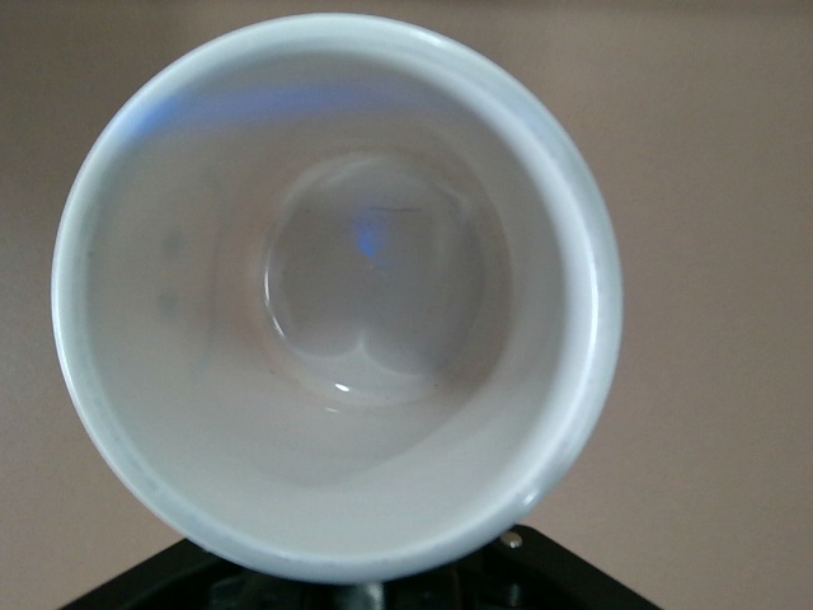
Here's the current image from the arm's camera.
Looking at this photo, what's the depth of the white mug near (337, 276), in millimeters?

172 mm.

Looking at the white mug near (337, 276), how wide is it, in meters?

0.100 m.

